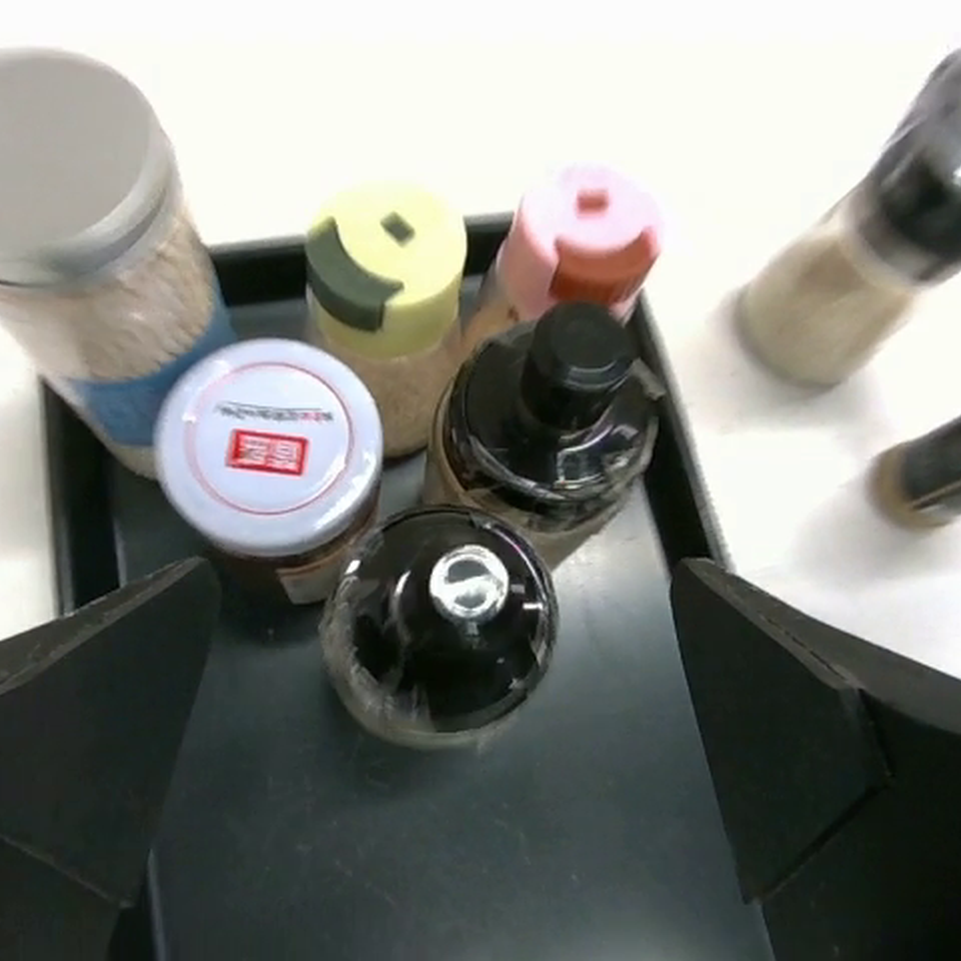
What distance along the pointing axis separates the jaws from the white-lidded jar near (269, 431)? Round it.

Around 7 cm.

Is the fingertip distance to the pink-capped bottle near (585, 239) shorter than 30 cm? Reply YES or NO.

YES.

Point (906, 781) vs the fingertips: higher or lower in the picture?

Lower.

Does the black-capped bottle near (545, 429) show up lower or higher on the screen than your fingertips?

Higher.

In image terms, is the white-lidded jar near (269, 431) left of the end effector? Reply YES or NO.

YES.

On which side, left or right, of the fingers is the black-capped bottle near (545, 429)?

Right.

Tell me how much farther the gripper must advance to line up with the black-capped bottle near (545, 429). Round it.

Around 6 cm.

